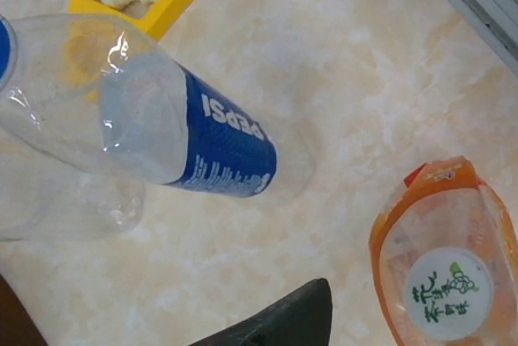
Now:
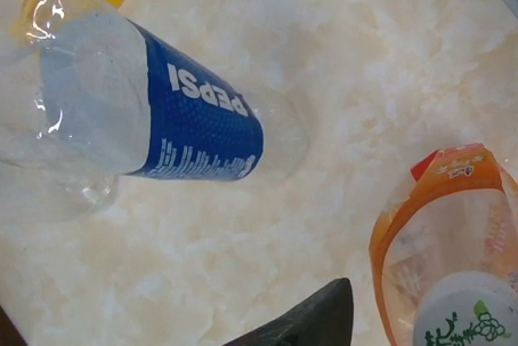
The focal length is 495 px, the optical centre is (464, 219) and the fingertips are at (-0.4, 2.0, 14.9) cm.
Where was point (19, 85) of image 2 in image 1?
[91, 109]
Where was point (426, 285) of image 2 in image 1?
[414, 260]
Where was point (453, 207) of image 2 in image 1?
[439, 206]
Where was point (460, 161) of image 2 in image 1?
[444, 169]
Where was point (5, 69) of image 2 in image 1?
[80, 97]
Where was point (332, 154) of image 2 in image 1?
[335, 176]
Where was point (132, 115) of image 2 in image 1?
[174, 135]
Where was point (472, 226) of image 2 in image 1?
[456, 224]
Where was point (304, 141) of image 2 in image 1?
[310, 164]
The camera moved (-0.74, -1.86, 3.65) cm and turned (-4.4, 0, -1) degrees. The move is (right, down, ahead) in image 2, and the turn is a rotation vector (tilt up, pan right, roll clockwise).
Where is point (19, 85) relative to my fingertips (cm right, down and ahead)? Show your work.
Match in image 1: (91, 109)
Lens distortion: small
With the camera's turn undone = (91, 109) rotated by (4.4, 0, 1) degrees = (86, 62)
Disparity in x = 86 - 19 = 67 px
Pixels from centre = 86 - 464 = -378 px
Depth = (focal length * move right - pixels from centre * move ahead) / disparity = (495 * (-0.74) - (-378) * 3.65) / 67 = (-366.3 - (-1379.7)) / 67 = 1013.4 / 67 = 15.1 cm
Right of the camera ~ -13.8 cm
Down from the camera ~ -4.1 cm
From the fingertips = (right, down, depth) - fingertips = (-13.8, -4.1, 15.1) - (-0.4, 2.0, 14.9) = (-13.4, -6.1, 0.2) cm
Would closing now pinch that exact spot? no
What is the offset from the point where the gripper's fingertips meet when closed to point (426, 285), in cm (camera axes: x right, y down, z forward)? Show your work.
Match in image 1: (414, 260)
Lens distortion: small
With the camera's turn undone = (414, 260) rotated by (4.4, 0, 1) degrees = (414, 221)
Disparity in y = 221 - 285 = -64 px
Pixels from centre = 221 - 219 = 2 px
Depth = (focal length * move down - pixels from centre * move ahead) / disparity = (495 * (-1.86) - 2 * 3.65) / (-64) = (-920.7 - 7.3) / (-64) = -928 / (-64) = 14.5 cm
Right of the camera = (x - centre x) * depth / focal length = (426 - 464) * 14.5 / 495 = -1.1 cm
Down from the camera = (y - centre y) * depth / focal length = (285 - 219) * 14.5 / 495 = 1.9 cm
From the fingertips = (right, down, depth) - fingertips = (-1.1, 1.9, 14.5) - (-0.4, 2.0, 14.9) = (-0.7, -0.1, -0.4) cm
Would closing now pinch that exact spot? yes
